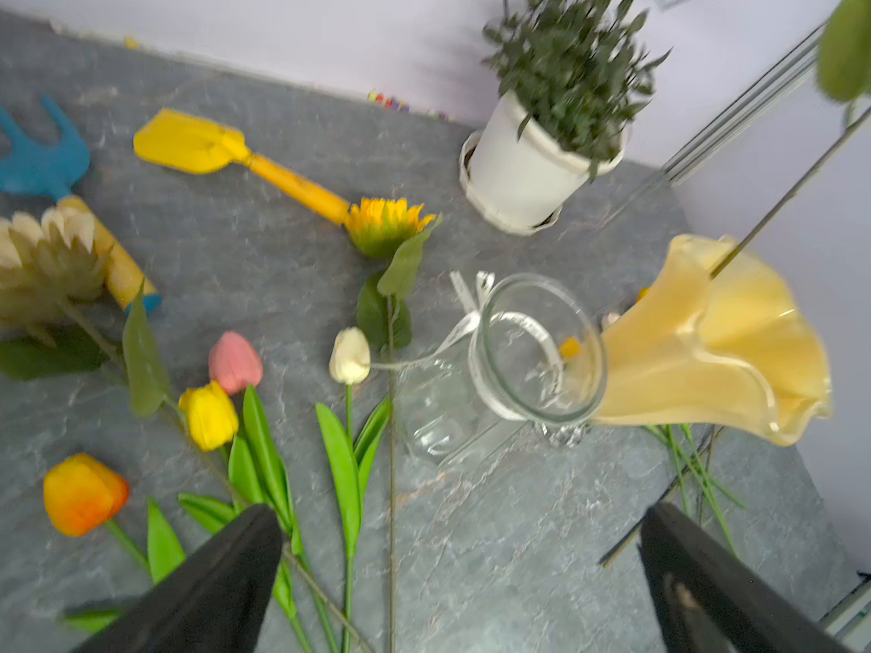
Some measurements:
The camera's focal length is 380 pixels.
gap fingertips the tulips at (234,360): 26.1 cm
